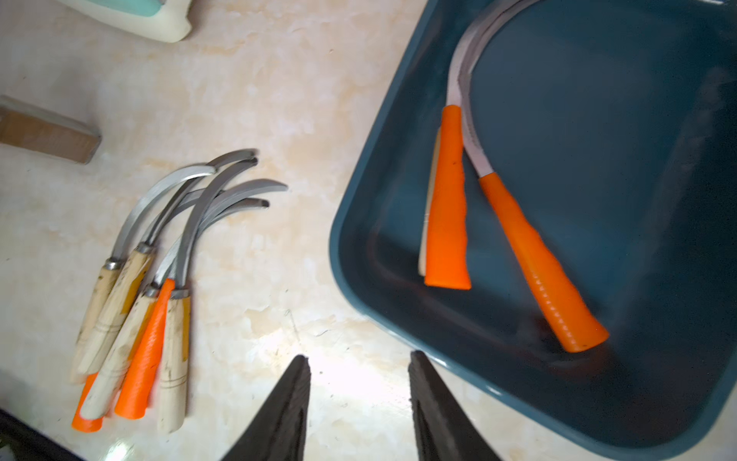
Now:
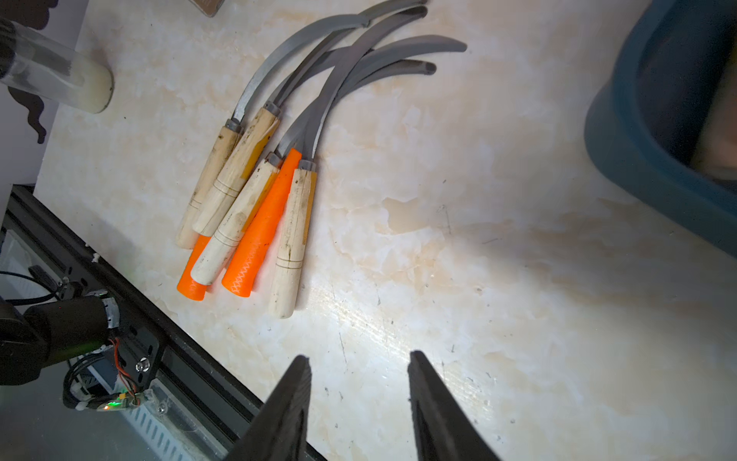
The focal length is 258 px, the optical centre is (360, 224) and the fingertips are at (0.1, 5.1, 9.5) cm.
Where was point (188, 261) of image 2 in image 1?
[81, 397]
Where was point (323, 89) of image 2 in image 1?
[187, 224]
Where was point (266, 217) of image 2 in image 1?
[149, 342]
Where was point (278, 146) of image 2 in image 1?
[154, 277]
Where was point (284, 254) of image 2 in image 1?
[165, 376]
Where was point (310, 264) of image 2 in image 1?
[195, 374]
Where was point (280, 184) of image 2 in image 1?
[159, 310]
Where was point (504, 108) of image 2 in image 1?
[318, 231]
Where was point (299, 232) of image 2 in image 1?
[177, 353]
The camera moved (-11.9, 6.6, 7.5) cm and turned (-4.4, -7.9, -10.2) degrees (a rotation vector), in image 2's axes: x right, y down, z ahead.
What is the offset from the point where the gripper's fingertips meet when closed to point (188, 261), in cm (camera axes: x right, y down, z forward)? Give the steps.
Match in image 1: (81, 397)
Lens distortion: small
Without the rotation = (81, 397) rotated by (4.4, 7.9, 10.2) degrees = (137, 310)
Parallax in x = 137 − 188 = -51 px
Pixels from centre = 137 − 360 = -223 px
Depth = (focal length × move right − pixels from centre × move ahead) ÷ parallax = (258 × (-11.9) − (-223) × 7.5) ÷ (-51) = (-3070.2 − (-1672.5)) ÷ (-51) = -1397.7 ÷ (-51) = 27.4 cm
Right of the camera ≈ -18.2 cm
Down from the camera ≈ 3.7 cm
From the fingertips = (right, down, depth) − fingertips = (-18.2, 3.7, 27.4) − (0.1, 5.1, 9.5) = (-18.3, -1.4, 17.9) cm
Between the fingers? no
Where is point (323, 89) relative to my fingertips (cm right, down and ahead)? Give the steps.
Match in image 1: (187, 224)
Lens distortion: small, but non-square pixels can throw off triangulation
Estimated depth ≈ 24.4 cm
Right of the camera ≈ -3.5 cm
Down from the camera ≈ -11.9 cm
From the fingertips = (right, down, depth) − fingertips = (-3.5, -11.9, 24.4) − (0.1, 5.1, 9.5) = (-3.6, -17.0, 14.9) cm
Between the fingers? no
